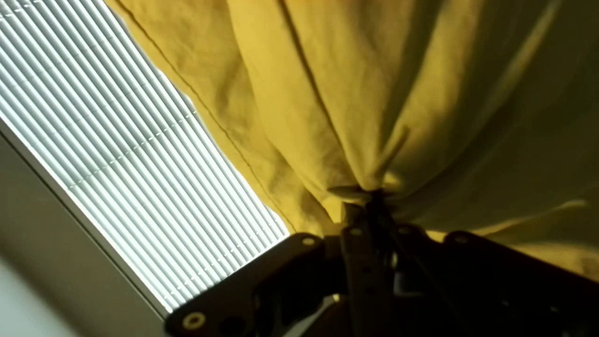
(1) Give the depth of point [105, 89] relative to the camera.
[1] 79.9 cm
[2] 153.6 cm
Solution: 2
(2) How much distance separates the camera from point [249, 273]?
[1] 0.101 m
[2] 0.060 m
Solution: 1
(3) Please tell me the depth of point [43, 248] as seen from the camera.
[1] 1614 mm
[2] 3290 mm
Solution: 1
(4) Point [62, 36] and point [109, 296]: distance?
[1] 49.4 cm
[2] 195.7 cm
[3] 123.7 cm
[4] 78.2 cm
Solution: 3
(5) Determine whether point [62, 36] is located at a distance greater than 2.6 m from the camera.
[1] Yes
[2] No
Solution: 2
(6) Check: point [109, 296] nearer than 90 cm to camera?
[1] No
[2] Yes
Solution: 1
